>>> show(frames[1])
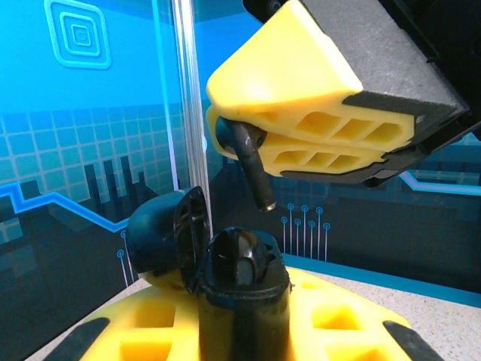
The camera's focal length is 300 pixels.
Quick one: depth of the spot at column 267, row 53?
0.081 meters

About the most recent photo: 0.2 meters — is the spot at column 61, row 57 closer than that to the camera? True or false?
false

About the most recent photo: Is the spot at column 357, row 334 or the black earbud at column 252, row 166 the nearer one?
the spot at column 357, row 334

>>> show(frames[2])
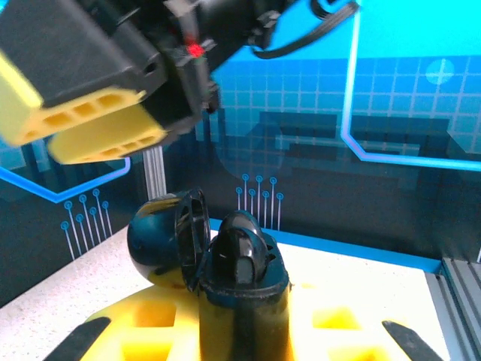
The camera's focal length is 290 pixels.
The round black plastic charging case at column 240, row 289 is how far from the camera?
0.066 meters

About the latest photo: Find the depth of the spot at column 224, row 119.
0.720 meters

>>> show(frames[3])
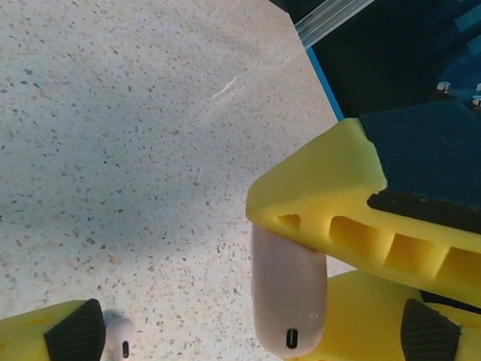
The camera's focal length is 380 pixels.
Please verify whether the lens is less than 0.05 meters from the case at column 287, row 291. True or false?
false

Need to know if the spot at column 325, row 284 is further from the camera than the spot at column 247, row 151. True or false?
false

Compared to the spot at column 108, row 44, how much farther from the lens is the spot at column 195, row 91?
0.059 meters

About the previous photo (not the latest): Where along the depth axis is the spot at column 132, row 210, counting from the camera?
0.796 meters

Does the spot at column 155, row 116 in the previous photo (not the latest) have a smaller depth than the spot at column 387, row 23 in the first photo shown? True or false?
false

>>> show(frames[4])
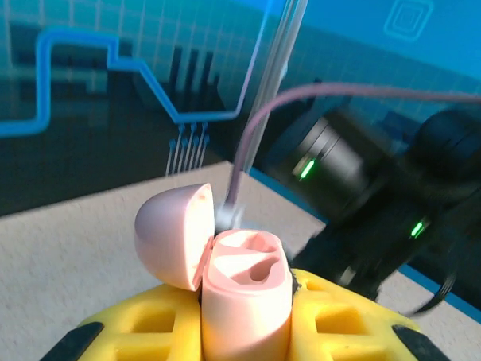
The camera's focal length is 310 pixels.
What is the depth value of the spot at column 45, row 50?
0.423 meters

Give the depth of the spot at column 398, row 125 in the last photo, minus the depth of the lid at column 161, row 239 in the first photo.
0.603 meters

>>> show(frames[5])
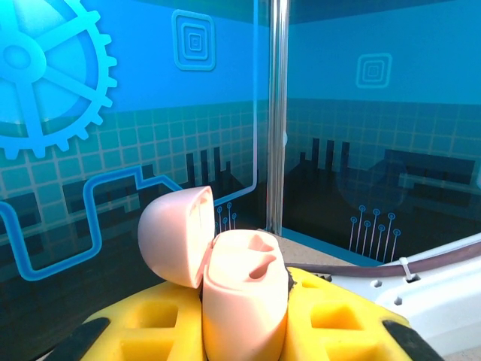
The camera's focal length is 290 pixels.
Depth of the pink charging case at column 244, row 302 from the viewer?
0.066 meters

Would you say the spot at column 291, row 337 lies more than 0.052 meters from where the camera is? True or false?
true

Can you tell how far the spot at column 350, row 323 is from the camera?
0.071 meters

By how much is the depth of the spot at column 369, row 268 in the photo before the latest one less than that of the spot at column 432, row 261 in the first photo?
0.408 meters

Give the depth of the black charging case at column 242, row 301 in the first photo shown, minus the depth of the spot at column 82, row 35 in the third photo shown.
-0.206 meters

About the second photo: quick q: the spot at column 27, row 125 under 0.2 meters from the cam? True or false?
true

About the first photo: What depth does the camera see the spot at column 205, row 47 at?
0.748 meters

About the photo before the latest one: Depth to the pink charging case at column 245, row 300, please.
0.065 meters

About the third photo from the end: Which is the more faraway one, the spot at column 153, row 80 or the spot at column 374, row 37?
the spot at column 374, row 37

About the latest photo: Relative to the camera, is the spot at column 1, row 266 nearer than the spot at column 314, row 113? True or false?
true

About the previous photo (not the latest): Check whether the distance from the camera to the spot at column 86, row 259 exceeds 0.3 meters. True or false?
true

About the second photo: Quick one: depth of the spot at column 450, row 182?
0.572 meters

